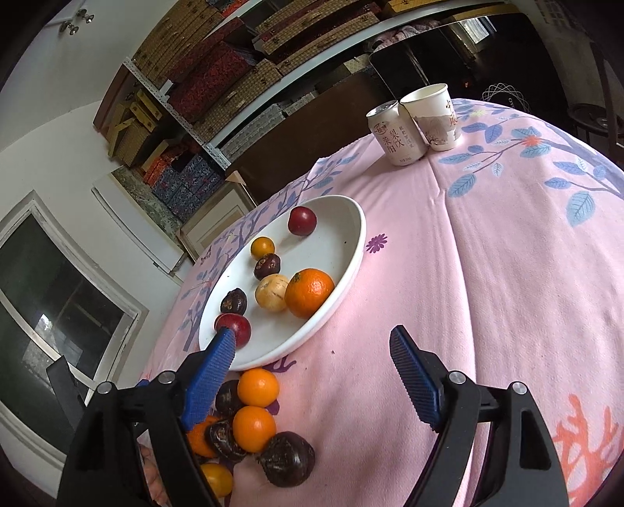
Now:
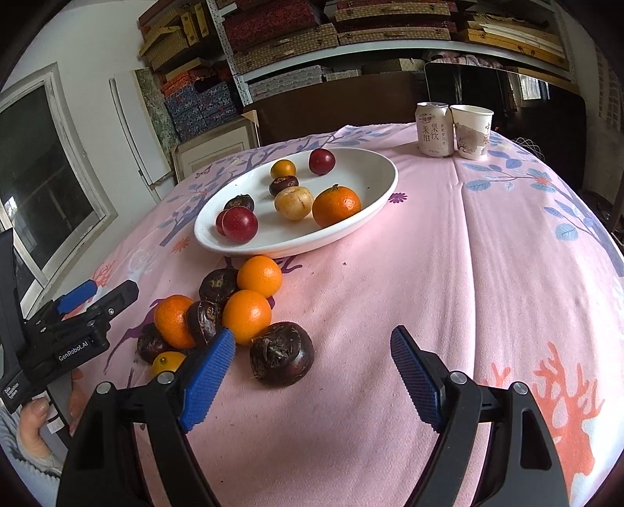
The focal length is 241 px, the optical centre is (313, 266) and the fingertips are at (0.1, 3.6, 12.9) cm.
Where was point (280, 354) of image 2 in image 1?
[278, 468]
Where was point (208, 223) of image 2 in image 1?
[210, 328]
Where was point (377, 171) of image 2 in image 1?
[349, 218]
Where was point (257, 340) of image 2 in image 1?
[260, 456]
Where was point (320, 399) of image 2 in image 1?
[326, 492]
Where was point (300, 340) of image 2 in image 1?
[294, 451]
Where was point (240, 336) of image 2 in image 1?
[251, 447]
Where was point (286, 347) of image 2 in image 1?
[282, 461]
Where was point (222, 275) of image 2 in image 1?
[229, 389]
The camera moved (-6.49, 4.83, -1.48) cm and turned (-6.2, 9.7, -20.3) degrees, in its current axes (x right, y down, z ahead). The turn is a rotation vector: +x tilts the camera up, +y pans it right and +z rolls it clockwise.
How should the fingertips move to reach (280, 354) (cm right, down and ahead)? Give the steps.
Match in image 1: (278, 468)
Lens distortion: too large to triangulate
Estimated depth ~ 13.3 cm
Right of the camera ~ -1.9 cm
Down from the camera ~ 5.1 cm
Offset = (right, down, depth) - fingertips = (-1.9, 5.1, 13.3) - (0.1, 3.6, 12.9) = (-2.0, 1.5, 0.4) cm
Between the fingers? maybe
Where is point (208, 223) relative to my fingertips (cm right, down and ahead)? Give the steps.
Match in image 1: (210, 328)
Lens distortion: small
With the camera's turn undone = (210, 328) rotated by (6.2, -9.7, 20.3) degrees = (148, 256)
Disparity in x = 148 - 208 = -60 px
Pixels from centre = 148 - 313 = -165 px
Depth = (focal length * move right - pixels from centre * move ahead) / disparity = (241 * (-6.49) - (-165) * (-1.48)) / (-60) = (-1564.09 - 244.2) / (-60) = -1808.29 / (-60) = 30.1 cm
Right of the camera ~ -14.2 cm
Down from the camera ~ -5.7 cm
Offset = (right, down, depth) - fingertips = (-14.2, -5.7, 30.1) - (0.1, 3.6, 12.9) = (-14.3, -9.3, 17.2) cm
Between the fingers? no
